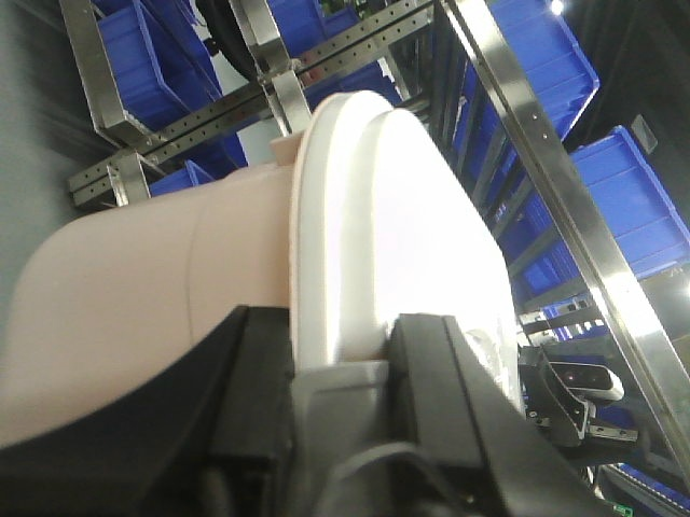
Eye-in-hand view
1. Measure pixel column 468, row 444 to pixel column 313, row 382, straight line. Answer in centimeters. Roughly is fine. Reply in plain English.
The segment joining pixel column 468, row 444 and pixel column 313, row 382 has a length of 3 centimetres.
2. Find the depth of pixel column 100, row 239. Answer in centimeters. Roughly is fine. Reply in plain English.
The camera is separated from pixel column 100, row 239 by 16 centimetres.
3. How far does the camera sit from pixel column 313, row 382? Answer in centimeters. Roughly is fine. Reply in plain English.
From the lens, pixel column 313, row 382 is about 9 centimetres away.
4. Estimate, in the real 3D scene, the distance from pixel column 23, row 353 to pixel column 629, row 162. Answer in centimeters. Roughly is fine. Reply in plain English.
Straight-line distance, pixel column 23, row 353 to pixel column 629, row 162: 131 centimetres.
5. Would pixel column 629, row 162 be more than 160 centimetres from the camera in this shot?
no
6. What is the true 3D distance from pixel column 233, row 451 to pixel column 235, row 290? Answer in centimeters. Roughly is fine. Reply in plain English.
The actual distance between pixel column 233, row 451 and pixel column 235, row 290 is close to 6 centimetres.
